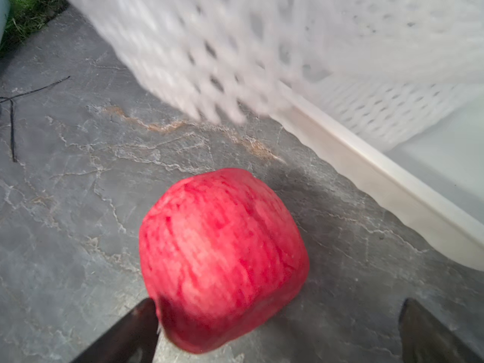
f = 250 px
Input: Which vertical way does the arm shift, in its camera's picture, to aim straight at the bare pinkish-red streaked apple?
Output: up
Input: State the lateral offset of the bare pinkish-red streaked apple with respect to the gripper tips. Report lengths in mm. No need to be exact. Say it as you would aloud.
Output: left by eighteen millimetres
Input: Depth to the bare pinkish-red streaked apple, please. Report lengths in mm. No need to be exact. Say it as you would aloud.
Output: eighty-eight millimetres
